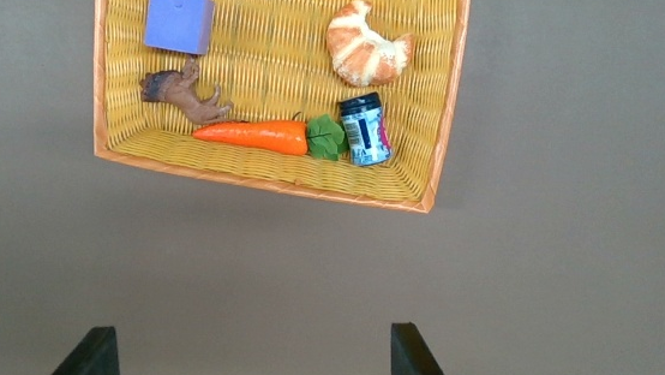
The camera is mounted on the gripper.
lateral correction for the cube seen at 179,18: Left
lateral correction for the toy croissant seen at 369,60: Right
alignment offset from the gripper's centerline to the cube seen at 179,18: 4.1in left, 6.9in up
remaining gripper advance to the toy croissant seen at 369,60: 14.3in
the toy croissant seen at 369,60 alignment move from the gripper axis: 4.1in right, 5.1in up
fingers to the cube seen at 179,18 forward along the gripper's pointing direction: 14.4in
